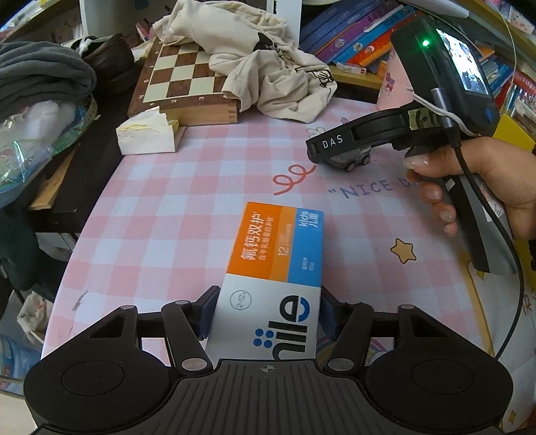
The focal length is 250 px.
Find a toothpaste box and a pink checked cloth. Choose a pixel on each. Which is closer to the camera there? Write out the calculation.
Toothpaste box: pixel (268, 299), depth ~ 12.2 cm
Pink checked cloth: pixel (157, 239), depth ~ 19.0 cm
Depths: 12.2 < 19.0
Answer: toothpaste box
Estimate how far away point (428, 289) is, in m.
0.170
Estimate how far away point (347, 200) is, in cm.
22.6
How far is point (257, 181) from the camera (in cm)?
23.6
